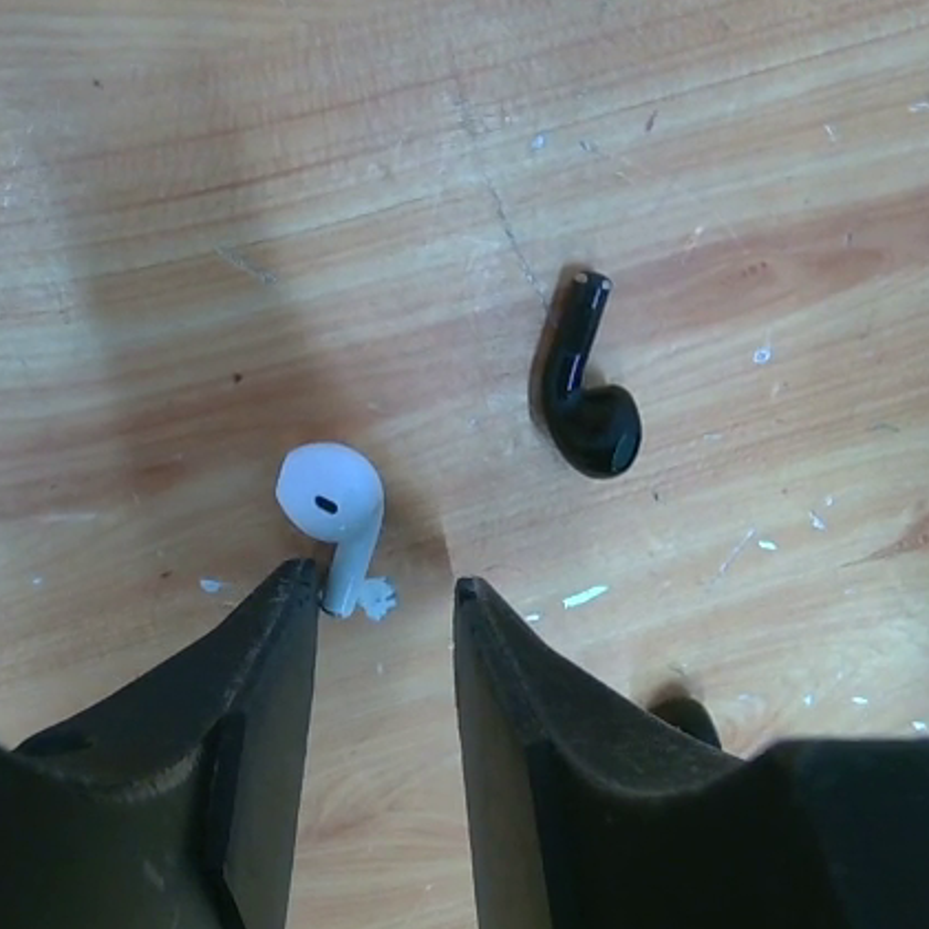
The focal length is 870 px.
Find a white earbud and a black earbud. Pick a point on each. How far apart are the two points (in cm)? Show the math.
White earbud: pixel (332, 486), depth ≈ 14.5 cm
Black earbud: pixel (596, 424), depth ≈ 13.8 cm
Gap in the image plane ≈ 4.4 cm
Depth gap = 14.5 - 13.8 = 0.7 cm
Total distance = √(gap in the image plane² + depth gap²) = √(4.4² + 0.7²) = 4.5 cm
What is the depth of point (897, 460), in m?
0.166
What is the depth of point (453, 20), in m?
0.119
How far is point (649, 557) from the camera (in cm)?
16.4
